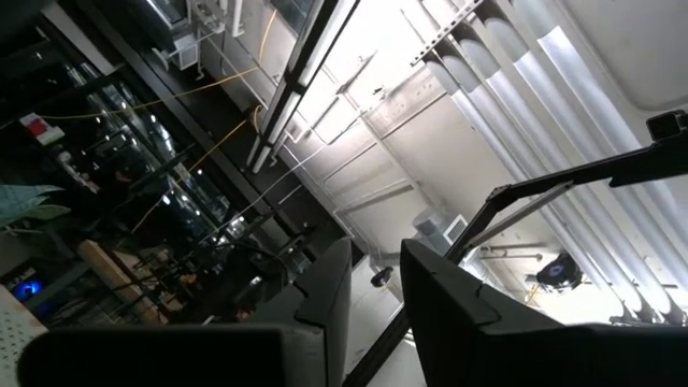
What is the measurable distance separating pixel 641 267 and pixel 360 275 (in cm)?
252.3

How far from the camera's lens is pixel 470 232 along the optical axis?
89.6 cm

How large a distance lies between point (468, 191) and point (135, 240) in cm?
308.2

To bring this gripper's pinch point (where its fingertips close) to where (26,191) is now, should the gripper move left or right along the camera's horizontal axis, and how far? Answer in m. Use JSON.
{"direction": "left", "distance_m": 0.419}

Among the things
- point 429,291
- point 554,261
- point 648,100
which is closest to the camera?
point 429,291

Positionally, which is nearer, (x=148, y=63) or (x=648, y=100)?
(x=648, y=100)

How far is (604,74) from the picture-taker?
1.390 metres

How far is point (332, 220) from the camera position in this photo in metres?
4.013

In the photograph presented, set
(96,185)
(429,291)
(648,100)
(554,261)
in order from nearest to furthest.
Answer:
(429,291) → (648,100) → (554,261) → (96,185)

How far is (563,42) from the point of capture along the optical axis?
4.269 ft

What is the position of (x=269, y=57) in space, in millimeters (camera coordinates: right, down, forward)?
(-696, -1254, 3125)

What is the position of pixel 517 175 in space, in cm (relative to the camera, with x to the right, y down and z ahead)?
(86.0, -10.5, 174.2)

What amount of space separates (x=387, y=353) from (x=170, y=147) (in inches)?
138.73

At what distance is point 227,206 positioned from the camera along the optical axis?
366.3 centimetres

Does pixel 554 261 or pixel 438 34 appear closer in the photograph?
pixel 438 34

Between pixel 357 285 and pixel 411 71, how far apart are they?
234.3 cm

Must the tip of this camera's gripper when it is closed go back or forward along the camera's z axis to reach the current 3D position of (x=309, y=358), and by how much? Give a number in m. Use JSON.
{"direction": "back", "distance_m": 0.064}

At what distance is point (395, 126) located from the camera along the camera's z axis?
2.516 metres

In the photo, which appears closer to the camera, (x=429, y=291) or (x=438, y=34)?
(x=429, y=291)

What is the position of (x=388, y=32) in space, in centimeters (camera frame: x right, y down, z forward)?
(24.4, -94.9, 200.7)

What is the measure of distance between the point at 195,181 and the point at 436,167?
248.7 cm

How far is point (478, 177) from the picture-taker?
224.3 centimetres

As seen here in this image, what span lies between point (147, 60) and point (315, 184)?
2188mm

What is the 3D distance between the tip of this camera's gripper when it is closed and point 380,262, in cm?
382.1

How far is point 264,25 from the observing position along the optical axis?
285.0 centimetres

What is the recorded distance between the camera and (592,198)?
157.8 cm

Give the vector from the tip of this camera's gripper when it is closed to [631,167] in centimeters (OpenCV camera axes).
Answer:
(51.2, -7.3, 52.1)
